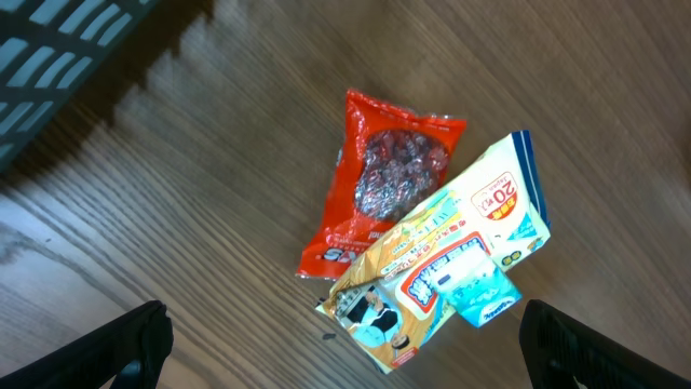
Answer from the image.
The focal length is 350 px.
How much do the fingers need to go left or right to get in line with the packet @ [483, 214]?
(A) 111 mm right
(B) 111 mm left
=> A
gripper pushed 300 mm where it points... still short of the packet @ [483, 214]?
(A) No
(B) Yes
=> A
